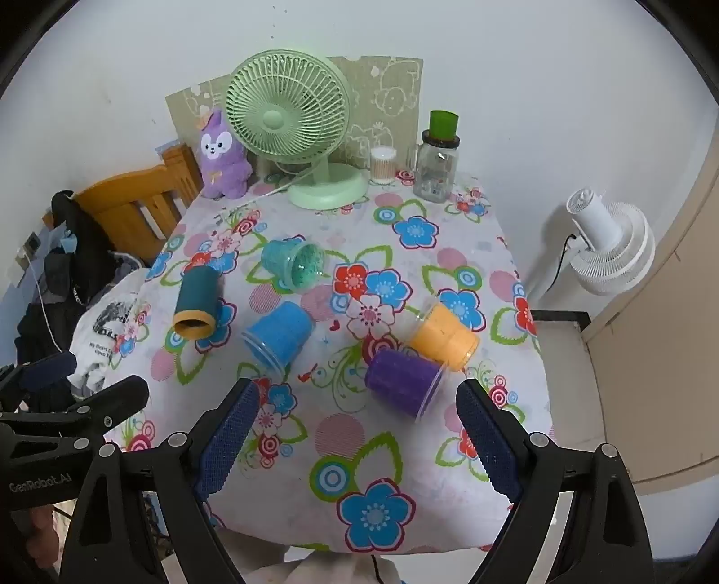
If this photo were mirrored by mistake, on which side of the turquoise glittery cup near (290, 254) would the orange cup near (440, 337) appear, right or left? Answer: left
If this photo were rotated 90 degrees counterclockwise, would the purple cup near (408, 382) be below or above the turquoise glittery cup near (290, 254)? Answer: above
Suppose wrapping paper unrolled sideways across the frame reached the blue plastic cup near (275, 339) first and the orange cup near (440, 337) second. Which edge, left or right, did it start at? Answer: left
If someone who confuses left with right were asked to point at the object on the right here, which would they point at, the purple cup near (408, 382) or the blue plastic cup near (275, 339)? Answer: the blue plastic cup
